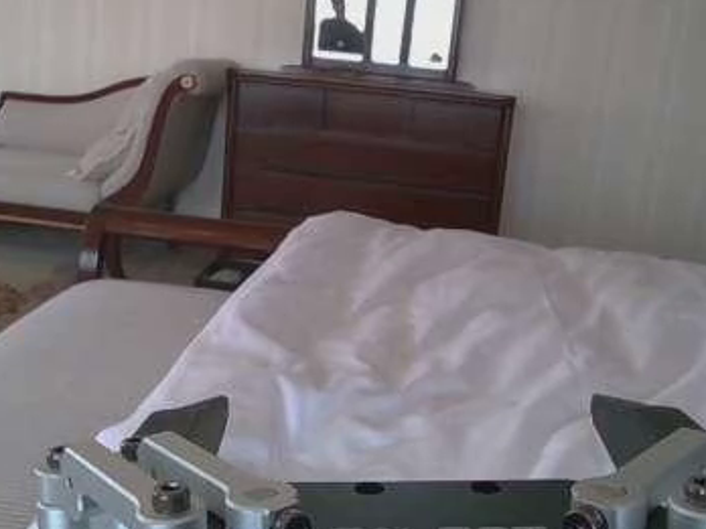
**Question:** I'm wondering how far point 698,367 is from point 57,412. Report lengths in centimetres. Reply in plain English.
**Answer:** roughly 90 centimetres

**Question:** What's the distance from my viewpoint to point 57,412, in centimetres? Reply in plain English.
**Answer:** Estimated at 117 centimetres.

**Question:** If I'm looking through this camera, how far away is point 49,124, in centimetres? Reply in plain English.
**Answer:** About 366 centimetres from the camera.

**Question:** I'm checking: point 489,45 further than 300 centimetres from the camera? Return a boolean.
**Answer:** True

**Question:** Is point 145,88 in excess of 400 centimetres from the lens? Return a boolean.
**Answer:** False

